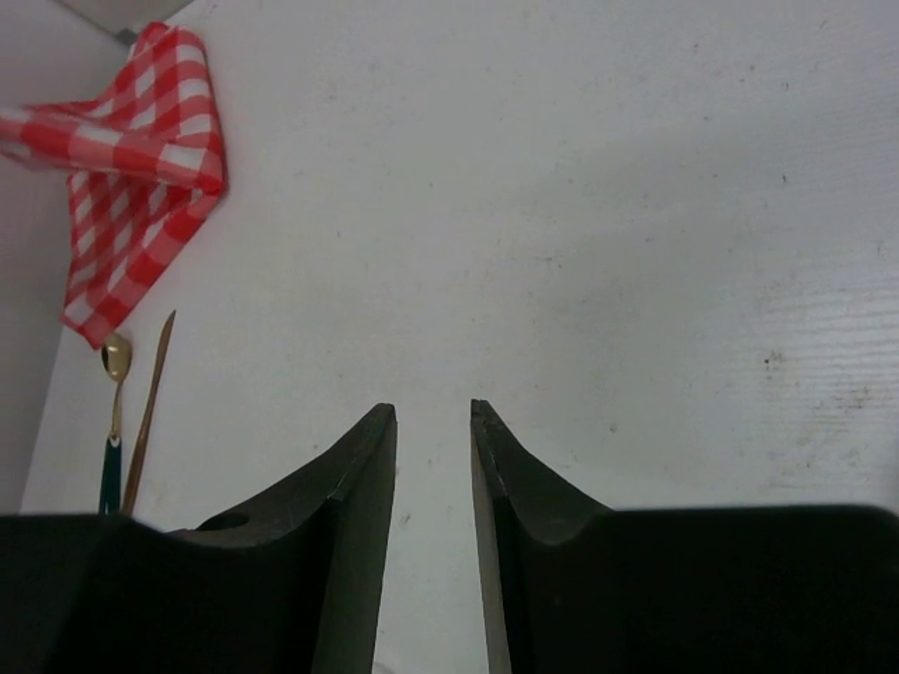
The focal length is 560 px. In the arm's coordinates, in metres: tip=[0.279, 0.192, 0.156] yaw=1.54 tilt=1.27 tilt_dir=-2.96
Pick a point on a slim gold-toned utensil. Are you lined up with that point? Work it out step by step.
Slim gold-toned utensil: pixel (138, 455)
Spot straight below the gripper: (609, 459)
Offset right in the picture ~ -0.418 m
Offset up in the picture ~ 0.035 m
Picture right, in the arm's axes = (cos(yaw), sin(yaw)) = (cos(1.54), sin(1.54)) = (0.031, 1.000)
Picture up, in the arm's axes = (-sin(yaw), cos(yaw)) = (-1.000, 0.031)
Move = offset right * picture right + offset up * picture up = -0.418 * (0.031, 1.000) + 0.035 * (-1.000, 0.031) = (-0.048, -0.417) m
New position = tip + move = (0.279, 0.192) + (-0.048, -0.417) = (0.231, -0.225) m
Length of the move = sqrt((-0.048)**2 + (-0.417)**2) = 0.420 m
Lined up (within 0.02 m)? 0.420 >= 0.02, so no
